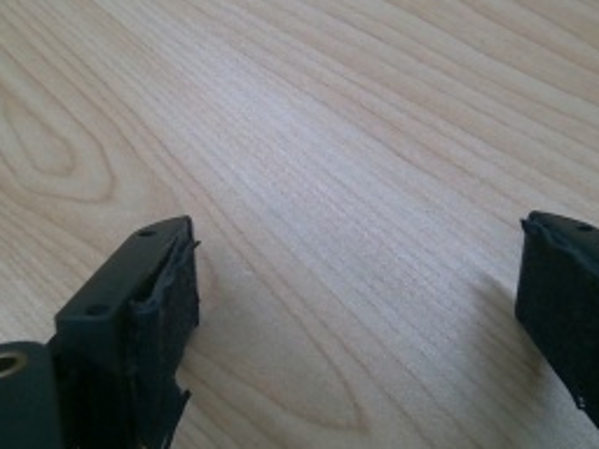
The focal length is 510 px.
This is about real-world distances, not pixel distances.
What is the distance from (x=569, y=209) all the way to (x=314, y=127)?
2.54 inches

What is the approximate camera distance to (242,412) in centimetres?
9.8

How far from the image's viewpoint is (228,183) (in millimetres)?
123

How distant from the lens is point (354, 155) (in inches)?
4.94

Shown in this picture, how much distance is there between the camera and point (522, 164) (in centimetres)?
12.3

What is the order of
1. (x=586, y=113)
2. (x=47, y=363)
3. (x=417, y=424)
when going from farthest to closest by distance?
(x=586, y=113) > (x=417, y=424) > (x=47, y=363)

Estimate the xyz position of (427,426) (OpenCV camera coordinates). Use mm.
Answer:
(24, 38, 95)

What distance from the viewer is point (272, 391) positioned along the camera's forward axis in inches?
3.93

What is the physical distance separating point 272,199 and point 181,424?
0.052 metres

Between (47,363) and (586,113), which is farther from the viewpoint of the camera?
(586,113)

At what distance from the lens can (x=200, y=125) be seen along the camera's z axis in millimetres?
132

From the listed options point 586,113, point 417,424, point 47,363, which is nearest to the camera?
point 47,363

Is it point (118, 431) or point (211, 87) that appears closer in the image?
point (118, 431)

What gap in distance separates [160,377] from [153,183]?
6.3 cm

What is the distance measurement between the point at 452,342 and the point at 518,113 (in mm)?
65

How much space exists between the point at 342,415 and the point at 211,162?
6.6 centimetres

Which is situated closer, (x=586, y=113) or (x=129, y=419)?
(x=129, y=419)

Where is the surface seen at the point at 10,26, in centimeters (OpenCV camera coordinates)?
(-8.7, -5.9, 15.3)

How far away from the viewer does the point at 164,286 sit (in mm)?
74

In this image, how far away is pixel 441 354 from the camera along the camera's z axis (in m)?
0.102

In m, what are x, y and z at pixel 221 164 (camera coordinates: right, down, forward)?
(-0.019, -0.015, 0.126)

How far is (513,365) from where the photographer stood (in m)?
0.100

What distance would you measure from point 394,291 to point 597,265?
0.044 meters
